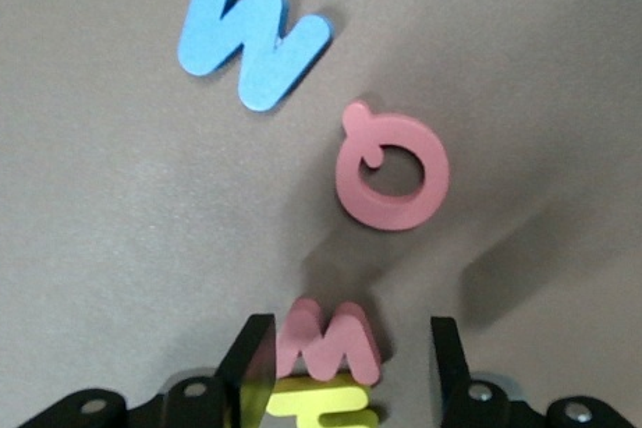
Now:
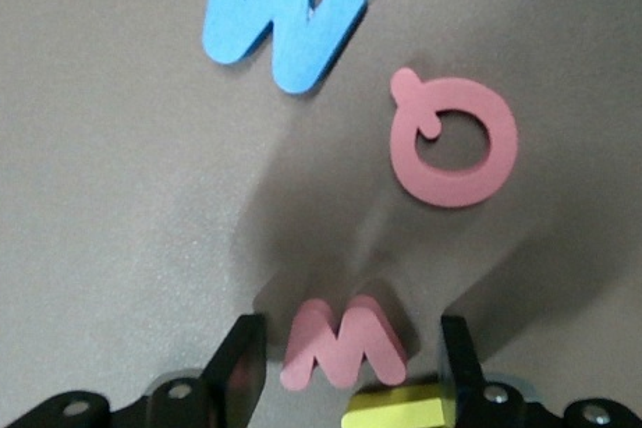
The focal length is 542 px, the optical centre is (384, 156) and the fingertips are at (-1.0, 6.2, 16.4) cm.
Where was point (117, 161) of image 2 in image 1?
[89, 145]
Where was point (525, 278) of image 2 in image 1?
[455, 289]
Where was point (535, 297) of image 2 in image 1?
[466, 304]
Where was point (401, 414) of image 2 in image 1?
[321, 398]
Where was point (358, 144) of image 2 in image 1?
[310, 160]
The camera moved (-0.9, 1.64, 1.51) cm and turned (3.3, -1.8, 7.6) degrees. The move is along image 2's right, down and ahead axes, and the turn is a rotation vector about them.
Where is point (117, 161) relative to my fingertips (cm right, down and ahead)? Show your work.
Match in image 1: (89, 145)
Lens distortion: small
With the camera's turn undone = (89, 145) rotated by (-3.3, 1.8, -7.6) degrees = (113, 214)
Disparity in y = 214 - 161 = 53 px
Pixels from centre = 214 - 156 = 58 px
Depth = (focal length × move down - pixels from centre × move ahead) / disparity = (542 × 1.64 - 58 × 1.51) / 53 = (888.88 - 87.58) / 53 = 801.3 / 53 = 15.1 cm
Right of the camera = (x - centre x) × depth / focal length = (117 - 384) × 15.1 / 542 = -7.4 cm
Down from the camera = (y - centre y) × depth / focal length = (161 - 156) × 15.1 / 542 = 0.1 cm
Offset = (right, down, depth) - fingertips = (-7.4, 0.1, 15.1) - (-1.0, 6.2, 16.4) = (-6.4, -6.1, -1.3) cm
Would closing now pinch that exact spot? no
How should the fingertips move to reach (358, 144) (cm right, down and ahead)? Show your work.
Match in image 1: (310, 160)
Lens distortion: small
With the camera's turn undone = (310, 160) rotated by (-3.3, 1.8, -7.6) degrees = (330, 200)
Disparity in y = 200 - 144 = 56 px
Pixels from centre = 200 - 156 = 44 px
Depth = (focal length × move down - pixels from centre × move ahead) / disparity = (542 × 1.64 - 44 × 1.51) / 56 = (888.88 - 66.44) / 56 = 822.44 / 56 = 14.7 cm
Right of the camera = (x - centre x) × depth / focal length = (358 - 384) × 14.7 / 542 = -0.7 cm
Down from the camera = (y - centre y) × depth / focal length = (144 - 156) × 14.7 / 542 = -0.3 cm
Offset = (right, down, depth) - fingertips = (-0.7, -0.3, 14.7) - (-1.0, 6.2, 16.4) = (0.3, -6.5, -1.7) cm
Would closing now pinch that exact spot? no
